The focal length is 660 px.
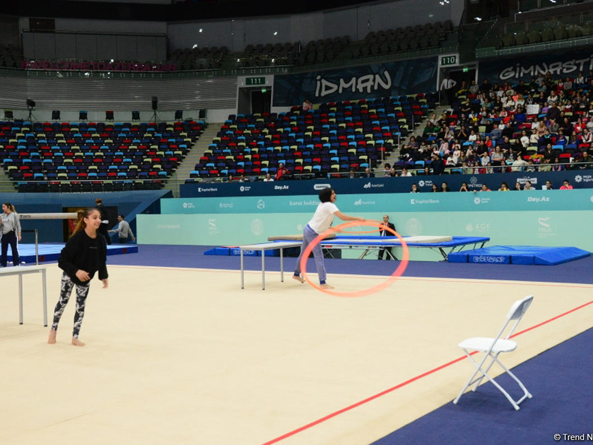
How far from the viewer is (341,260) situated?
62.3ft

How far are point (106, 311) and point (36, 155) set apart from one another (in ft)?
84.9

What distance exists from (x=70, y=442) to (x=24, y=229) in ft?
90.7

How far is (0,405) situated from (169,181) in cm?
2379

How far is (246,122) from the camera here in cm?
3709

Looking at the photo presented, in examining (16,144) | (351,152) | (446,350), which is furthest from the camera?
(16,144)

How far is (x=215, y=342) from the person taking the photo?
7858 mm

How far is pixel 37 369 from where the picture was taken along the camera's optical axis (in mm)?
6708

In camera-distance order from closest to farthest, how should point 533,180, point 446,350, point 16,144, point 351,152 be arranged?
1. point 446,350
2. point 533,180
3. point 351,152
4. point 16,144

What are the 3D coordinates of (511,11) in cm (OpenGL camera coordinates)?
(1090, 1069, -3315)

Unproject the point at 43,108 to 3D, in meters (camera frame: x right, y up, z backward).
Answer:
(-15.04, 6.76, -39.24)

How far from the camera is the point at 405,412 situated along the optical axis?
5.01 m

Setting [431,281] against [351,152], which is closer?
[431,281]

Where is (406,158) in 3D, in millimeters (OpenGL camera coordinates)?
(4292, 2508, -25490)

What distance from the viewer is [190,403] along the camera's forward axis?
538 centimetres

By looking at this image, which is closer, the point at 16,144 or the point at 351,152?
the point at 351,152

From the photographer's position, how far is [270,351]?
7.25 metres

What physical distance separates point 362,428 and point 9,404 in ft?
9.71

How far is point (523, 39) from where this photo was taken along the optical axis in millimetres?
30130

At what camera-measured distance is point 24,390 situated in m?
5.90

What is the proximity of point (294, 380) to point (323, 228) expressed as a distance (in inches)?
243

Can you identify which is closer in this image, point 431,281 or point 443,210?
point 431,281

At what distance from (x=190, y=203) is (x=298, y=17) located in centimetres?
1890
